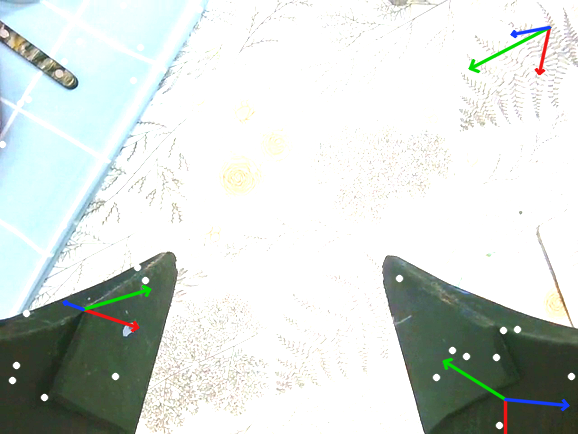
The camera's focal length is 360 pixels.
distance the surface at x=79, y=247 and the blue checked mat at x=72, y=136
~3.4 inches.
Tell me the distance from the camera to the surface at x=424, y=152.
~12.5 inches.
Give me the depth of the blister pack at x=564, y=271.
~13.2 inches.
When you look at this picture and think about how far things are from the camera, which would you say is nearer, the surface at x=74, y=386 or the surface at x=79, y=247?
The surface at x=74, y=386.
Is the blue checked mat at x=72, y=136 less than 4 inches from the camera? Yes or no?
No.
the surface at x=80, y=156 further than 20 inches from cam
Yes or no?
No.
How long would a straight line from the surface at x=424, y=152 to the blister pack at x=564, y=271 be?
~7.1 inches.
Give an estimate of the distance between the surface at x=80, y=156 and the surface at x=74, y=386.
~9.2 inches.
